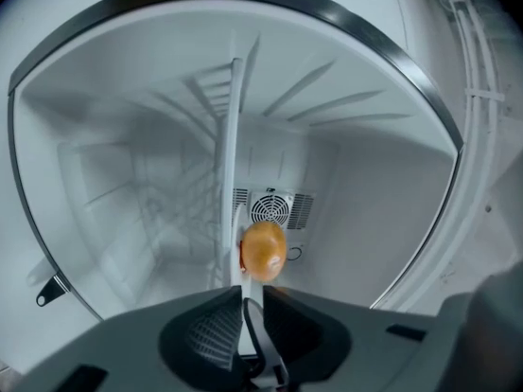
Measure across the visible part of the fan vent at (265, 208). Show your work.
Actual span: about 8.2 cm
Opposite edges: (251, 206), (289, 212)
Span in pixels = sqrt((289 - 251)^2 + (212 - 206)^2) = 38 px
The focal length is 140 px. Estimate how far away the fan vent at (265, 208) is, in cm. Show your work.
Depth = focal length * actual span / span in pixels = 140 * 8.2 / 38 = 30.2 cm
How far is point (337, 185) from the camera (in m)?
0.278
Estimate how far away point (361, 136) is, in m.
0.176
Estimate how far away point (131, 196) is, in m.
0.196
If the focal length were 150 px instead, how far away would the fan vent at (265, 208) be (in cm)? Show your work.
Depth = focal length * actual span / span in pixels = 150 * 8.2 / 38 = 32.4 cm
